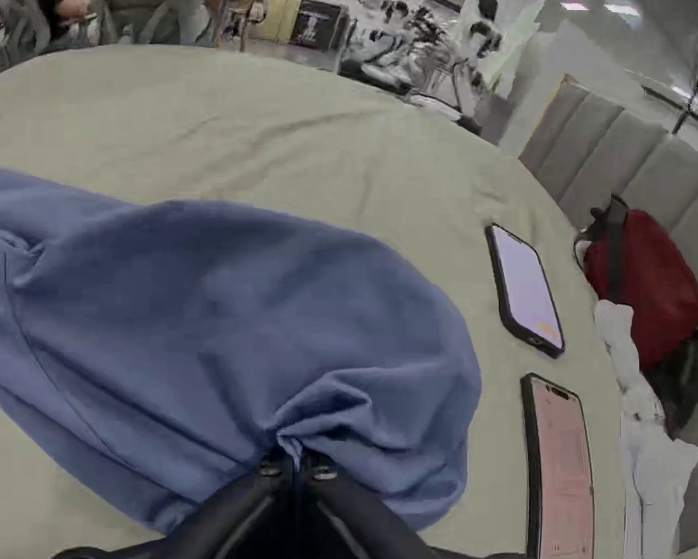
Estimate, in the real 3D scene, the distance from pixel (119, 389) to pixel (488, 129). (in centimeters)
roughly 350.7 cm
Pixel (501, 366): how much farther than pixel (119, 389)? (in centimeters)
roughly 10.0 cm
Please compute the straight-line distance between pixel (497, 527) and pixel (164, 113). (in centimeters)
roughly 47.5 cm
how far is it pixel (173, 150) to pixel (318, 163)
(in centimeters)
roughly 13.8 cm
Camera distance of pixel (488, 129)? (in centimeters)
roughly 277.9 cm
